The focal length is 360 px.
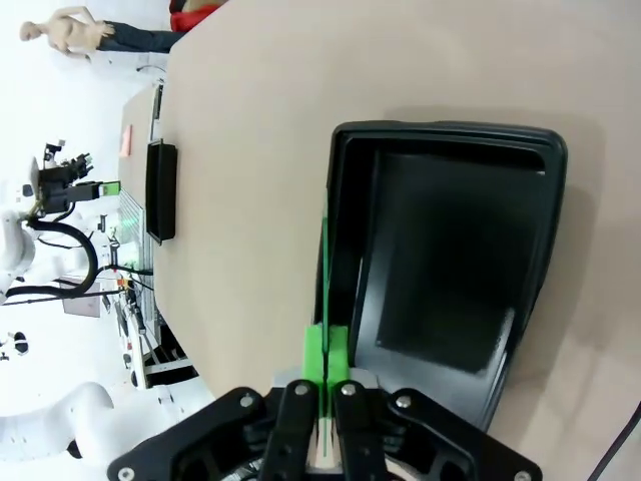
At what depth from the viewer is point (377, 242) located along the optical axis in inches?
9.13

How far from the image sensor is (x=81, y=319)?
8.409 ft

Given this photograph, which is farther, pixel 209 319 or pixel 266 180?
pixel 209 319

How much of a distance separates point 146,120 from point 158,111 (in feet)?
0.489

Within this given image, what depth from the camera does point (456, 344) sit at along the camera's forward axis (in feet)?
0.621

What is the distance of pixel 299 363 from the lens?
32.0 centimetres

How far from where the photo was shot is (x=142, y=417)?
658 millimetres

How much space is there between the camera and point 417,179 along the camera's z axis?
204 millimetres

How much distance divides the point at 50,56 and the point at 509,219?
3.363 m

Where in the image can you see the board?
(325, 281)

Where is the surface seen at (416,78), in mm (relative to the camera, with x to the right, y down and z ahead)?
(59, -106, 198)

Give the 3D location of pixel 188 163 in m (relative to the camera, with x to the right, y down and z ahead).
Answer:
(-0.209, -0.137, 0.528)

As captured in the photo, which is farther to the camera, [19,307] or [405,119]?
[19,307]

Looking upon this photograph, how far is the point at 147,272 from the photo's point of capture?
1.620 meters

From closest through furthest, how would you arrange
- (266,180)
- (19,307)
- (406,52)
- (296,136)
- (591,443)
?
1. (591,443)
2. (406,52)
3. (296,136)
4. (266,180)
5. (19,307)

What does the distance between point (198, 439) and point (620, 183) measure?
18.4cm

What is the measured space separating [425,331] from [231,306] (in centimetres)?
28.3

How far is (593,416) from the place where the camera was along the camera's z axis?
123 millimetres
